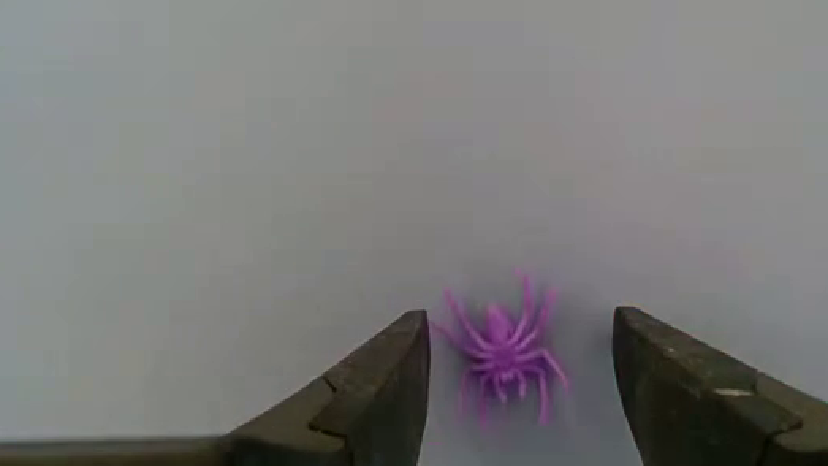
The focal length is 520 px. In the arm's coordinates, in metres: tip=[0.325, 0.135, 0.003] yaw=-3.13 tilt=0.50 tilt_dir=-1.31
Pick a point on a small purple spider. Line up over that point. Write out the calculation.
Small purple spider: pixel (510, 357)
Going straight down, the gripper lands at: (522, 341)
Offset right in the picture ≈ -0.003 m
Offset up in the picture ≈ -0.003 m
Picture right, in the arm's axes = (cos(yaw), sin(yaw)) = (cos(-3.13), sin(-3.13)) = (-1.000, -0.012)
Picture up, in the arm's axes = (-sin(yaw), cos(yaw)) = (0.012, -1.000)
Move = offset right · picture right + offset up · picture up = -0.003 · (-1.000, -0.012) + (-0.003) · (0.012, -1.000) = (0.003, 0.003) m
New position = tip + move = (0.325, 0.135) + (0.003, 0.003) = (0.328, 0.138) m
Distance to move = √(0.003² + 0.003²) = 0.004 m
Lined up already (within 0.02 m)? 0.004 < 0.02, so yes
